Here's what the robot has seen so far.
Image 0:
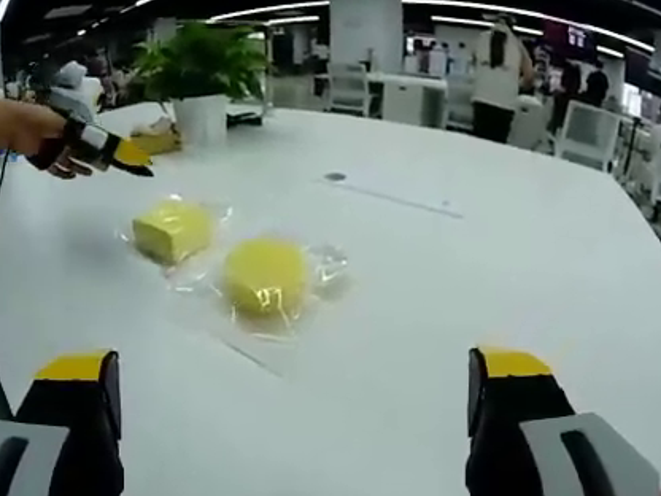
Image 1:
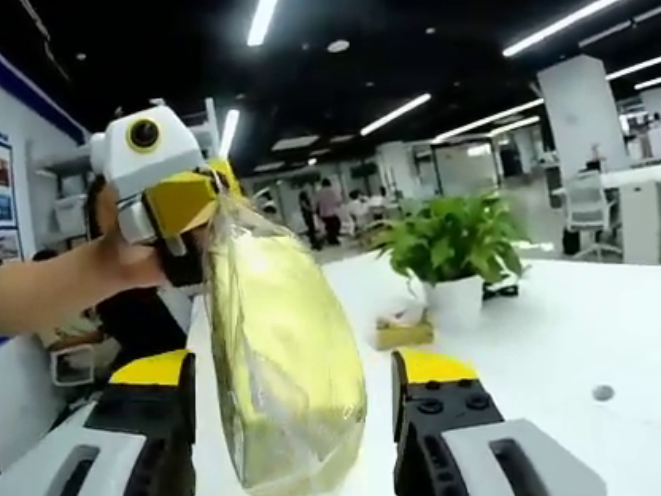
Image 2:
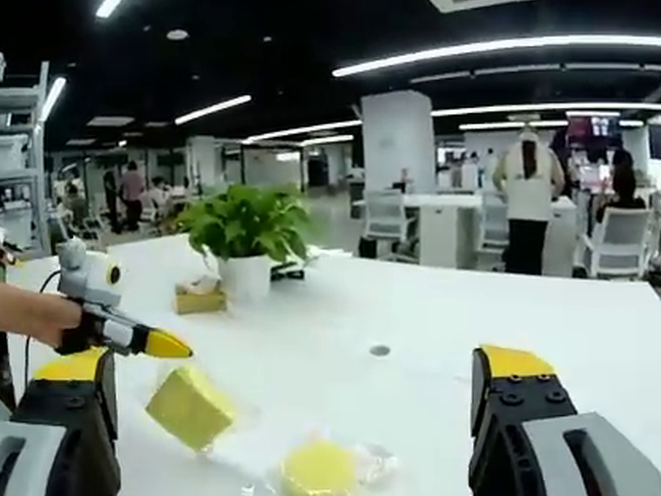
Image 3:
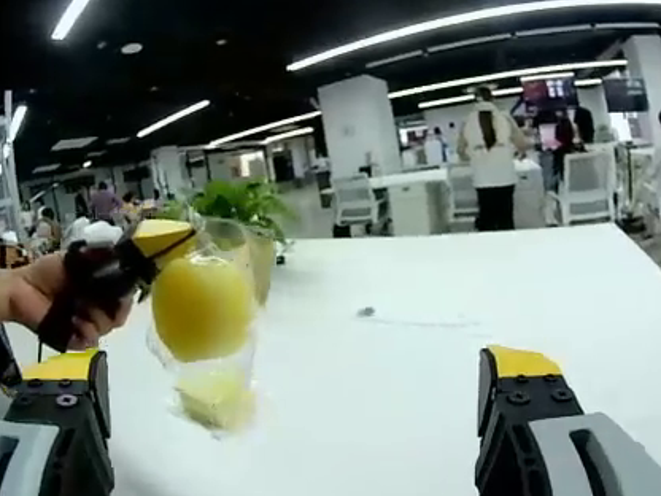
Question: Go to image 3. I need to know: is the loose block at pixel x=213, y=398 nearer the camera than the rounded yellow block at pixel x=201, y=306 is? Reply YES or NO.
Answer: NO

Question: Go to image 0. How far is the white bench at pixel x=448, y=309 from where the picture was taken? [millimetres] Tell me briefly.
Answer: Estimated at 322 mm.

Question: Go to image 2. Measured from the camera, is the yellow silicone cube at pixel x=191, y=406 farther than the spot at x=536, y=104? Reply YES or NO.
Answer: NO

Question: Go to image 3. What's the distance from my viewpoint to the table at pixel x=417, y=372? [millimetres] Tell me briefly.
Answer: Somewhere near 466 mm.

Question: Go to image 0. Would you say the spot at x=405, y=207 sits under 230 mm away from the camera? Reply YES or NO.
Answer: NO

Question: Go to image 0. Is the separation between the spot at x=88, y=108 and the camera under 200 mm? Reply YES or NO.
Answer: NO

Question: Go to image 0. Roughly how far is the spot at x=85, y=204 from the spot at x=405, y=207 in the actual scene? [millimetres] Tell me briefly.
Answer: Around 565 mm.

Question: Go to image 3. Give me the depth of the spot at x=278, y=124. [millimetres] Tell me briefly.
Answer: Close to 5380 mm.

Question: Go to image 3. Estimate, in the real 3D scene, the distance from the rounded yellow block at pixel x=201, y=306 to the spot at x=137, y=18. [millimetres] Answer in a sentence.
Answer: My estimate is 3255 mm.

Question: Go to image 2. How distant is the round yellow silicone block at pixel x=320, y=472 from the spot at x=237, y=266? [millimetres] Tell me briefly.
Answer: About 622 mm.

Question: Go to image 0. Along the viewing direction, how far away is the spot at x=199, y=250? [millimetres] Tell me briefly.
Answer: Close to 395 mm.

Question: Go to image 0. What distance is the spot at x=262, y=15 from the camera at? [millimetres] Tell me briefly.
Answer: About 4481 mm.

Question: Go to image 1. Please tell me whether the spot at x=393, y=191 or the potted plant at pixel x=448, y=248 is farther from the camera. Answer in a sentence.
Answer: The spot at x=393, y=191 is further away.

